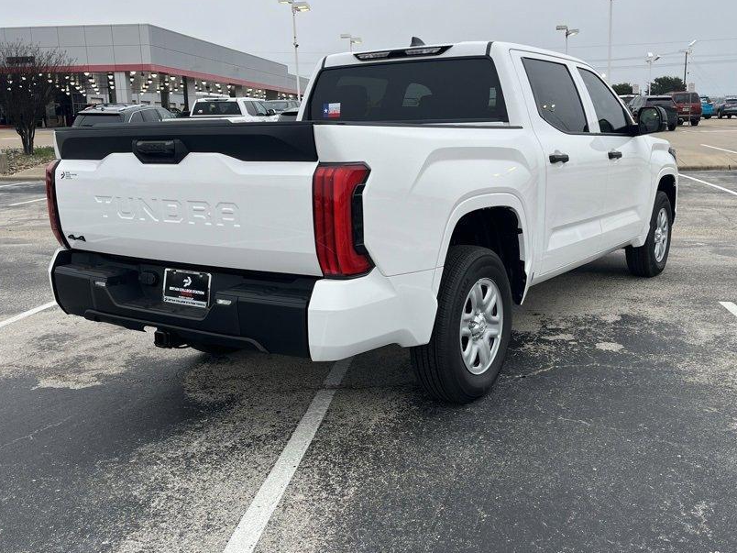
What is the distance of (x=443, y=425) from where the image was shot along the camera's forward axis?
3.73 metres

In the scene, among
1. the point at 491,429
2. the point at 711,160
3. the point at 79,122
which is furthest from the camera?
the point at 711,160

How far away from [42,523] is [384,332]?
5.19ft

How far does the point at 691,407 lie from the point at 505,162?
64.4 inches

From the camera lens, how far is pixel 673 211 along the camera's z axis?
280 inches

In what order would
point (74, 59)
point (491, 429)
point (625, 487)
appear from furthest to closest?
point (74, 59), point (491, 429), point (625, 487)

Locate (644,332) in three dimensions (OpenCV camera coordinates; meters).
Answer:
(1.97, 0.40, 5.12)

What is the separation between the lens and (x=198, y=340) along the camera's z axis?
355cm

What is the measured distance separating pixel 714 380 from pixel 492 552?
2.22 metres

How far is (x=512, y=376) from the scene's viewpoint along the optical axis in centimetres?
434

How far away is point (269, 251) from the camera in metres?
3.13

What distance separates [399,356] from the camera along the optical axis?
479 centimetres

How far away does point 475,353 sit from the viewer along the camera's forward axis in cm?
389

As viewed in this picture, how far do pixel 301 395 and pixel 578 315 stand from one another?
245 cm

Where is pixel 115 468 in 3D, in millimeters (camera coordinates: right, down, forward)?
(-1169, 886, 3428)

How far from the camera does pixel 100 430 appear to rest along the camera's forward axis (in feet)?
12.6

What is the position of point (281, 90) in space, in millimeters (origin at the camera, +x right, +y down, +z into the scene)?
(-9229, -19857, 76754)

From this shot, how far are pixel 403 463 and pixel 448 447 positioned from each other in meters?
0.26

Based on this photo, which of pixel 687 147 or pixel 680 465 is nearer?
pixel 680 465

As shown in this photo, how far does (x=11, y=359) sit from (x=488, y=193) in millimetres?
3458

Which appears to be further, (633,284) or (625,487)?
(633,284)

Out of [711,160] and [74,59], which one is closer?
[711,160]

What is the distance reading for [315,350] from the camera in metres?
3.04
